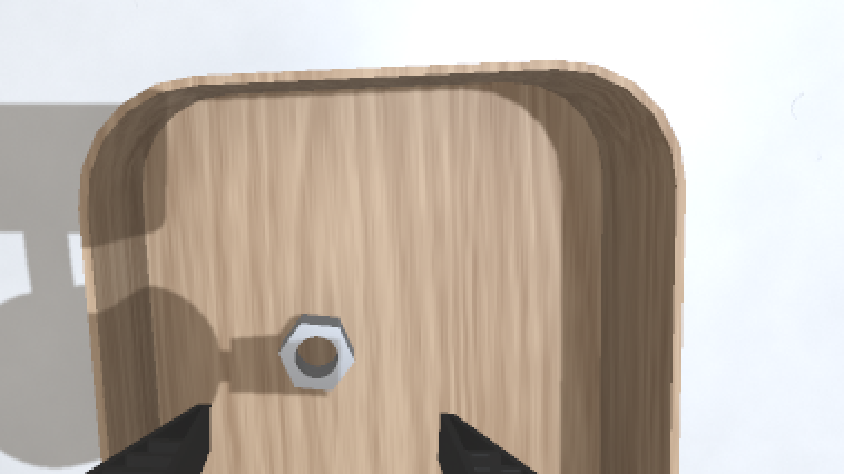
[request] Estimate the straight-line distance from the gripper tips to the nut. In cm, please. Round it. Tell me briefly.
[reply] About 10 centimetres straight-line.
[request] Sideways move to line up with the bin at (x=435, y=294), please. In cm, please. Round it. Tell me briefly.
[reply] About 4 centimetres to the right, I think.
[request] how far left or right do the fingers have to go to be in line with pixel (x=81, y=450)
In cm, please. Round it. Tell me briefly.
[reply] About 10 centimetres to the left, I think.
